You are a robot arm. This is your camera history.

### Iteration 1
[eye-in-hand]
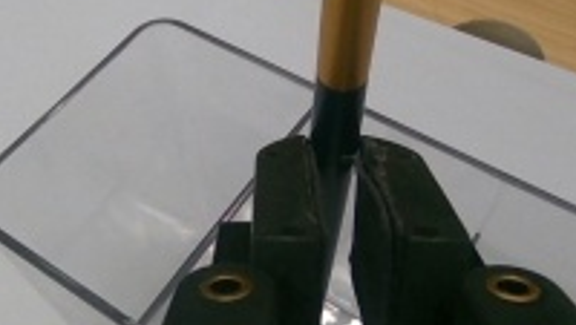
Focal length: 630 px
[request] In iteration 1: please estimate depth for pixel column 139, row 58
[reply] 14.2 cm
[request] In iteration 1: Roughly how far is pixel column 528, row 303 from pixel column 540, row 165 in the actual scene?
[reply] 18.8 cm

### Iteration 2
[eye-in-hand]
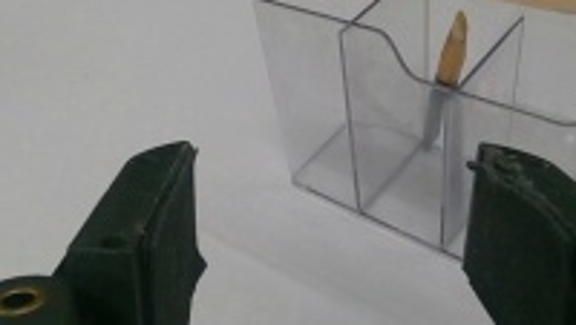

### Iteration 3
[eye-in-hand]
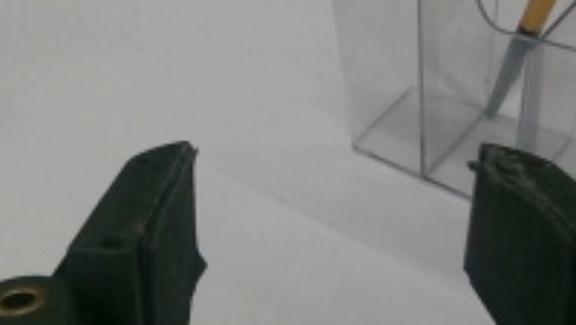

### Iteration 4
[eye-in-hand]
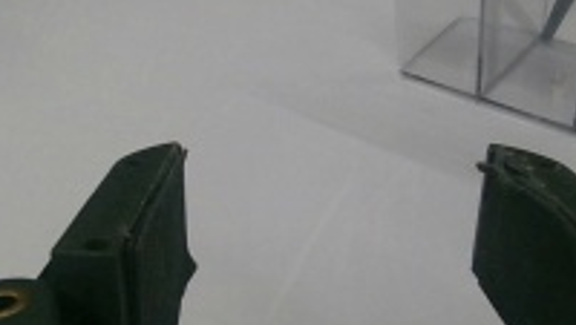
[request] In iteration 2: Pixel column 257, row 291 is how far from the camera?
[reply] 26.3 cm
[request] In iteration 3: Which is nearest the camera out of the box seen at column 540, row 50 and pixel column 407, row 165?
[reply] The box seen at column 540, row 50
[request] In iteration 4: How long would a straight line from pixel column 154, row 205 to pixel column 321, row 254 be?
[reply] 14.3 cm
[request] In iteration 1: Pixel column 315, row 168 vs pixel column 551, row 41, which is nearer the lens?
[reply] Pixel column 315, row 168
